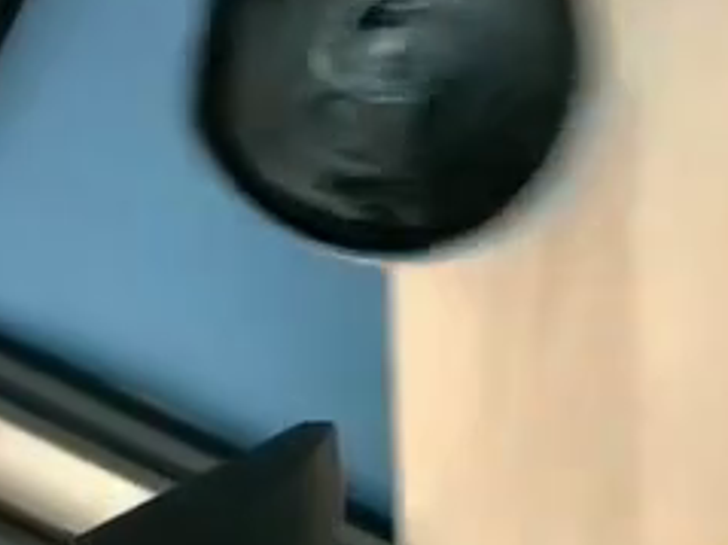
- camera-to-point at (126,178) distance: 36 cm
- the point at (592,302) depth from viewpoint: 29 cm
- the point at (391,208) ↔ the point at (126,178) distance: 23 cm
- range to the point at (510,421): 29 cm
